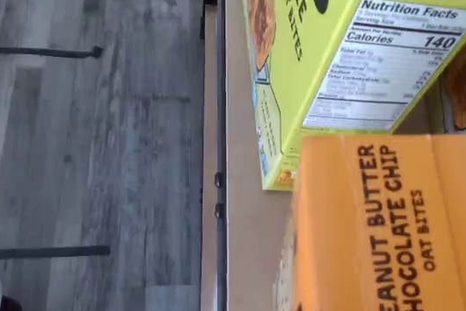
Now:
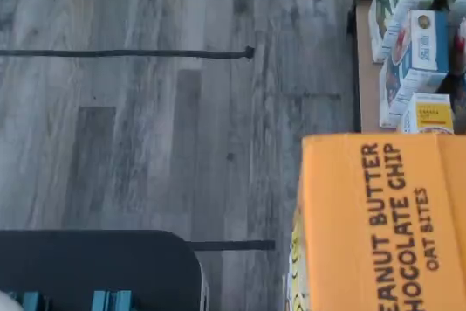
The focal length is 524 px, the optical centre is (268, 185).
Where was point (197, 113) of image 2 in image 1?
[35, 112]
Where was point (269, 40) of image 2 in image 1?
[119, 41]
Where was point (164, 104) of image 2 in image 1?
out of view
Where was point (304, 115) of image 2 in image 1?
[151, 117]
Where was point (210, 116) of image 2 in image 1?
[49, 116]
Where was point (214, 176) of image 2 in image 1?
[48, 179]
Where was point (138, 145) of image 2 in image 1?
out of view
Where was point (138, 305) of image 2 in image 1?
out of view
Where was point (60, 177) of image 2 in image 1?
out of view
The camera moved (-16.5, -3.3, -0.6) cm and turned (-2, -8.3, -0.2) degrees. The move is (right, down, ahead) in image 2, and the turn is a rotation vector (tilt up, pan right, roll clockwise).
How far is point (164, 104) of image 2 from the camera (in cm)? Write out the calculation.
Same point in image 1: out of view, so can't triangulate
Estimated depth: about 118.4 cm
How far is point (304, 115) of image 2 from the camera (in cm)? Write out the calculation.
Same point in image 1: (151, 117)
Lens distortion: small
Corrected for the turn = (151, 117) rotated by (2, 8.3, 0.2) degrees = (229, 100)
Disparity in x = 229 - 304 = -75 px
Pixels from centre = 229 - 268 = -39 px
Depth = (focal length * move right - pixels from centre * move ahead) / disparity = (524 * (-16.5) - (-39) * (-0.6)) / (-75) = (-8646 - 23.4) / (-75) = -8669.4 / (-75) = 115.6 cm
